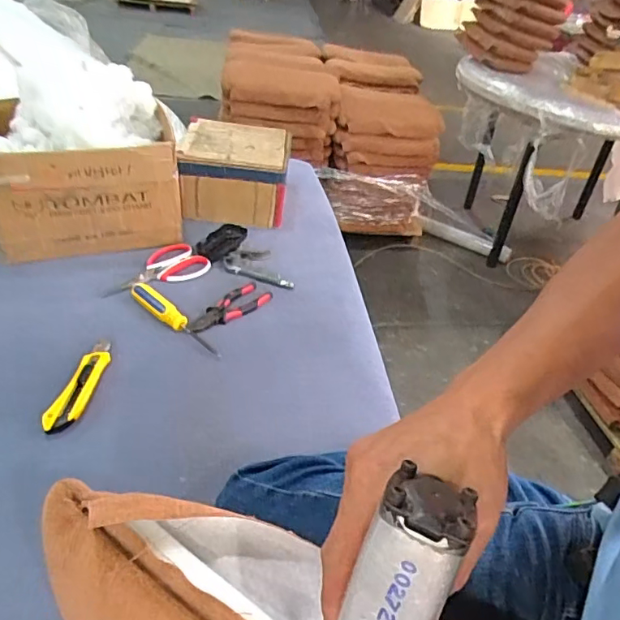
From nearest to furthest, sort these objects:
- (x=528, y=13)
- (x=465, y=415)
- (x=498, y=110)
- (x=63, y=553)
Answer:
1. (x=465, y=415)
2. (x=63, y=553)
3. (x=528, y=13)
4. (x=498, y=110)

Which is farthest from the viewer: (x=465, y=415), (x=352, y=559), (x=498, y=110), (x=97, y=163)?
(x=498, y=110)

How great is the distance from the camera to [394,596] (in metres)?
0.23

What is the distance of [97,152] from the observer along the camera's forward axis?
810mm

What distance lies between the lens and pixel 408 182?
2.34 m

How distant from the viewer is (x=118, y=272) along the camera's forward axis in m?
0.88

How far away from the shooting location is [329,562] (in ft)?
0.89

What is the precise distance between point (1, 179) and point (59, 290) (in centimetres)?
18.3

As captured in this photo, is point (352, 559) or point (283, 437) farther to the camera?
point (283, 437)

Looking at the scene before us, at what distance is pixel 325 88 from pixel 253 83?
339mm

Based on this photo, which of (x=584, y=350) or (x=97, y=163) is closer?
(x=584, y=350)

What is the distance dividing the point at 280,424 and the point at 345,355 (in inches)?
6.73

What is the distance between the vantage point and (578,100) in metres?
1.93

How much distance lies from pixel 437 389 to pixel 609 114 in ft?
3.66

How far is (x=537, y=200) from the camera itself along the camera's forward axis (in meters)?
2.15

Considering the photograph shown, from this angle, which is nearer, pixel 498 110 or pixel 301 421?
pixel 301 421

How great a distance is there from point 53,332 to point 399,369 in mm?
1305

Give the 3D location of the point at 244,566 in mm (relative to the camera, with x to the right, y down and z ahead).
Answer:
(-43, 168, 346)

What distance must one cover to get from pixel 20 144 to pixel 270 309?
47.5 centimetres

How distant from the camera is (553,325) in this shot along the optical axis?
0.32 meters

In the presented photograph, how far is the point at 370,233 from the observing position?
8.200 feet

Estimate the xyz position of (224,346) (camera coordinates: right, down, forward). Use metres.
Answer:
(-0.126, 0.053, 0.777)

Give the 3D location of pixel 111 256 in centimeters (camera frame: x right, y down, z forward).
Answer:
(-35.2, -9.4, 93.4)
